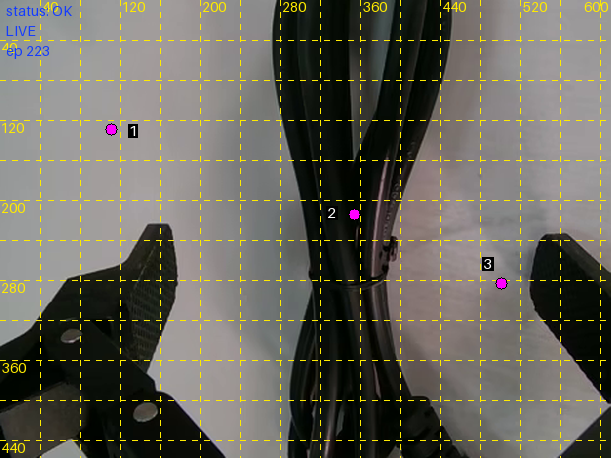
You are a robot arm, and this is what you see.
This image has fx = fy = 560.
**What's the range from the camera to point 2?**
15.1 cm

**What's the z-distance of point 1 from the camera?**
21.8 cm

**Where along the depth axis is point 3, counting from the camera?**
16.3 cm

